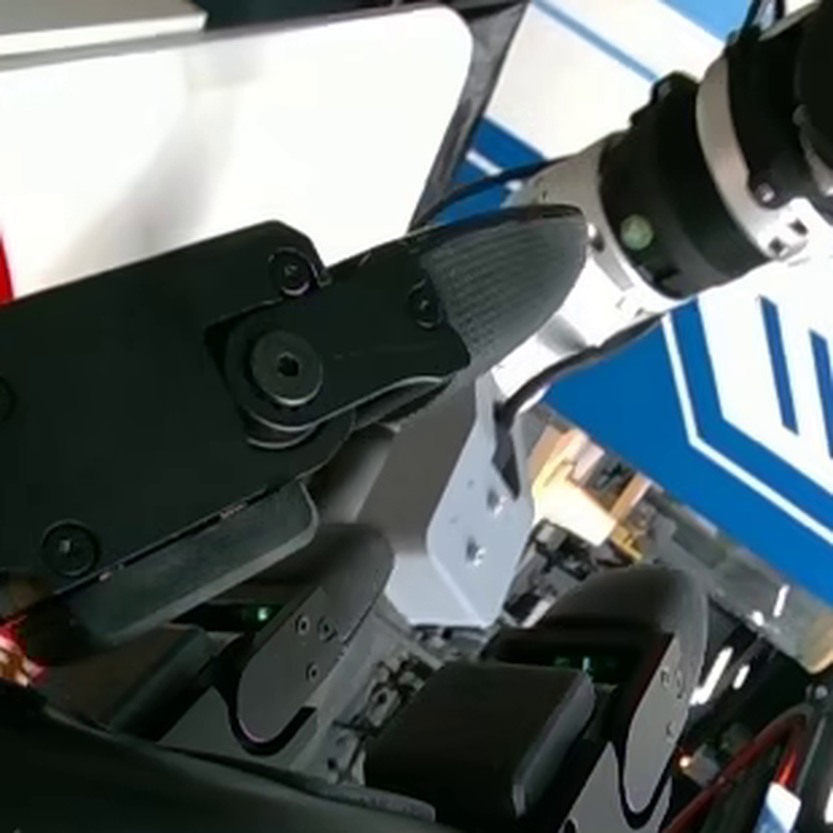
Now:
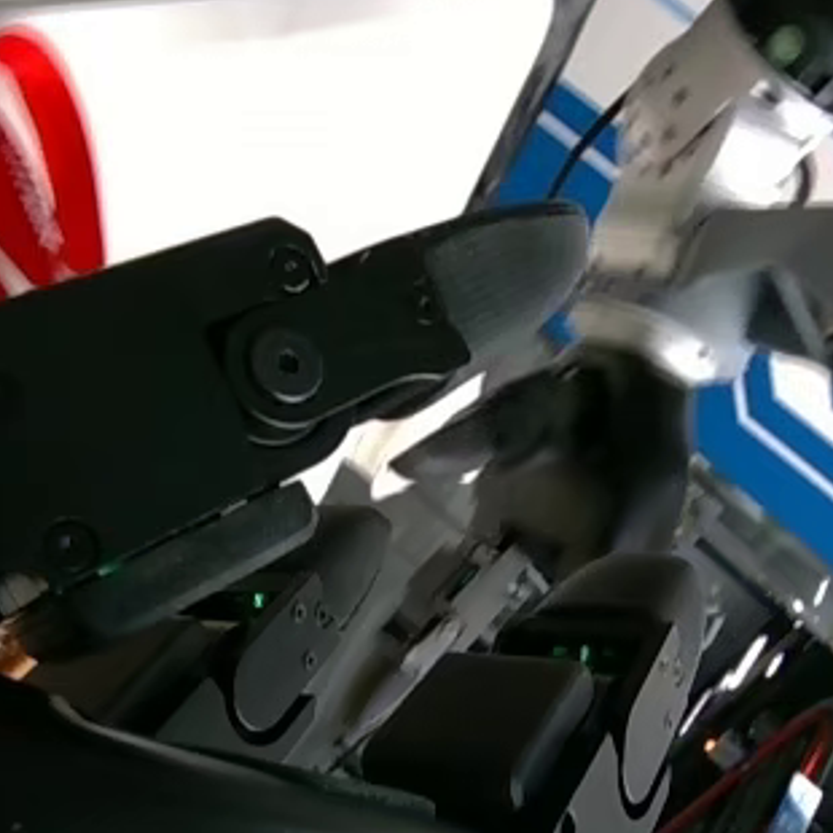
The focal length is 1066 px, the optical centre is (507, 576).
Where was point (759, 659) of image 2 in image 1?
[725, 672]
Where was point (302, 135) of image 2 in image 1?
[222, 192]
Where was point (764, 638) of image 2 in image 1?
[729, 650]
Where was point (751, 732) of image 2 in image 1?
[723, 745]
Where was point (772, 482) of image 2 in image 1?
[726, 500]
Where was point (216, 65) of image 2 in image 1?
[125, 128]
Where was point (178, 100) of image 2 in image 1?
[87, 166]
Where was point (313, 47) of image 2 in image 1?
[226, 102]
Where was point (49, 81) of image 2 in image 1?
out of view
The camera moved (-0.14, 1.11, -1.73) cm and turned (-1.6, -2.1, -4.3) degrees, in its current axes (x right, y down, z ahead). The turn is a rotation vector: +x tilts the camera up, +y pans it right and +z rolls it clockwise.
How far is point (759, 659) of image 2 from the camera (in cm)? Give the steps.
Same point in image 1: (725, 672)
Lens distortion: small
With the camera's turn undone = (725, 672) rotated by (1.6, 2.1, 4.3) degrees = (759, 660)
Disparity in y = 660 - 659 = 1 px, too small to triangulate
Depth by eye ≈ 487.3 cm
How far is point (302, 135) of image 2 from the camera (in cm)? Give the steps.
Same point in image 1: (222, 192)
Lens distortion: small
With the camera's turn undone = (222, 192) rotated by (1.6, 2.1, 4.3) degrees = (291, 143)
Disparity in x = 291 - 302 = -11 px
Pixels from centre = 291 - 507 = -216 px
Depth = (focal length * move right - pixels from centre * move ahead) / disparity = (1066 * (-0.14) - (-216) * (-1.73)) / (-11) = (-149.24 - 373.68) / (-11) = -522.92 / (-11) = 47.5 cm
